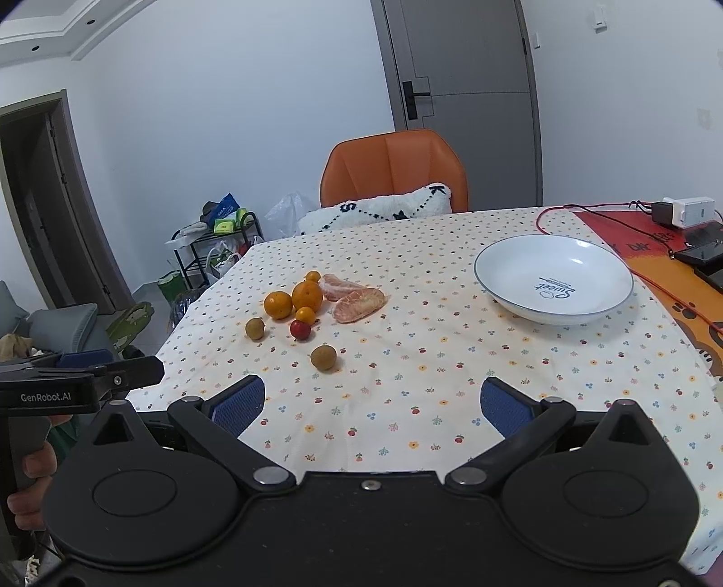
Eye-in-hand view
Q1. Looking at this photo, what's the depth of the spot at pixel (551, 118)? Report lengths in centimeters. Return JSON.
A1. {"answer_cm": 147.4}

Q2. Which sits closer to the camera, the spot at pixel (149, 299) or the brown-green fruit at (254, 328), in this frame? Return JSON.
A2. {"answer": "brown-green fruit at (254, 328)"}

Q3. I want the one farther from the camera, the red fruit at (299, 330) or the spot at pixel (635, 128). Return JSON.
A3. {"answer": "spot at pixel (635, 128)"}

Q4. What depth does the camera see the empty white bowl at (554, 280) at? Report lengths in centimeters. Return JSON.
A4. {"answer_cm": 40.1}

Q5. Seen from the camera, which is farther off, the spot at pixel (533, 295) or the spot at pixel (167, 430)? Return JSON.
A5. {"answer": "spot at pixel (533, 295)"}

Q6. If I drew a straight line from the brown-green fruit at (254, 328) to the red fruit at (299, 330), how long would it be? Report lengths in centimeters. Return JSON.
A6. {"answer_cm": 6.5}

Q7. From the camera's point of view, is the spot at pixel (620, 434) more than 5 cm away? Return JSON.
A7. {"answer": true}

